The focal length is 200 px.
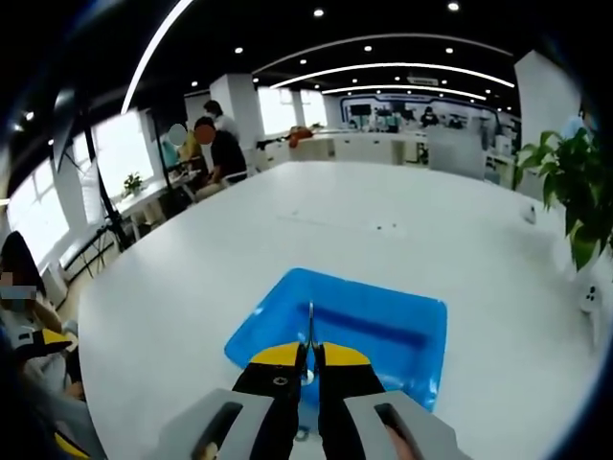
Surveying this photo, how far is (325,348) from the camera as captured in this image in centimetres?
9.4

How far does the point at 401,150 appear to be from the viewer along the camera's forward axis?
2484mm

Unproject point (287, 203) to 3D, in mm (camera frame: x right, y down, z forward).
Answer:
(-57, -109, 531)

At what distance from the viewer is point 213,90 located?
2.807m

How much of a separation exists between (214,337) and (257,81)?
552.4cm

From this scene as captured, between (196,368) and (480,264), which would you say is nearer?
(196,368)

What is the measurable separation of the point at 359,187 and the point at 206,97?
4832 mm

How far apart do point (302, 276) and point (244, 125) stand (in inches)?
160.61

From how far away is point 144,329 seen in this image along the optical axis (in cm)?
21.5

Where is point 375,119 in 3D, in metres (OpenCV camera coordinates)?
(1.773, -3.318, 4.412)

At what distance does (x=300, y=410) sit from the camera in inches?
5.27

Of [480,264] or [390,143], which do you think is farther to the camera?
[390,143]

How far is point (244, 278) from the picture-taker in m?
0.297

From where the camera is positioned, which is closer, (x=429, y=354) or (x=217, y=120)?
(x=429, y=354)

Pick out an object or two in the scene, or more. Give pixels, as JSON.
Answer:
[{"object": "tweezers", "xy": [310, 325]}]

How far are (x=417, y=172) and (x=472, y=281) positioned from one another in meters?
0.594

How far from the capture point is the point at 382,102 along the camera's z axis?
178.22 inches

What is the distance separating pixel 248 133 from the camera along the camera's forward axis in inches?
135.23
